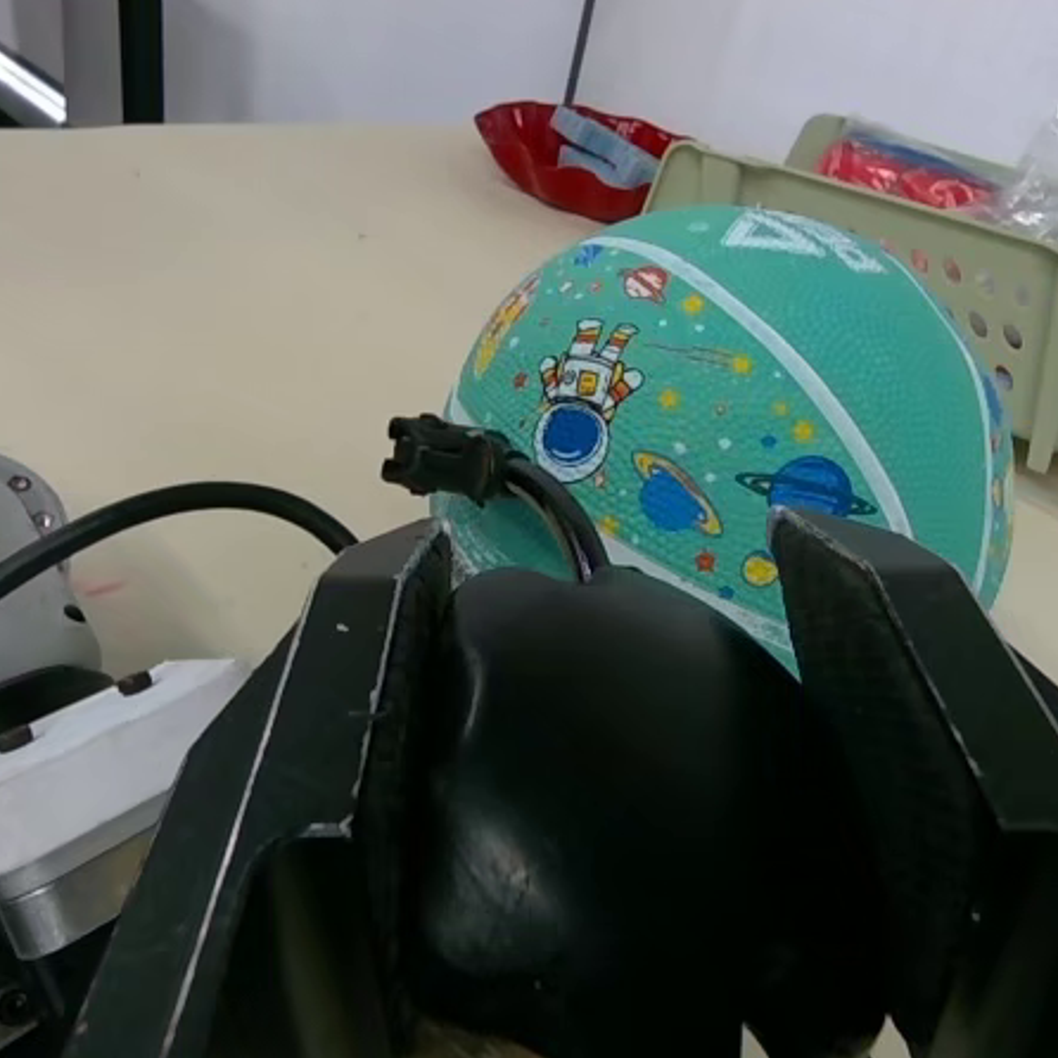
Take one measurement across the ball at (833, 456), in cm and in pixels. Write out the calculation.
Actual size ~ 14.9 cm
Edges: (533, 274), (1005, 561)
Apparent size = sqrt((1005 - 533)**2 + (561 - 274)**2) = 552 px
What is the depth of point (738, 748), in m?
0.074
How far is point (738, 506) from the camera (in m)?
0.210
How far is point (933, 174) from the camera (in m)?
0.618
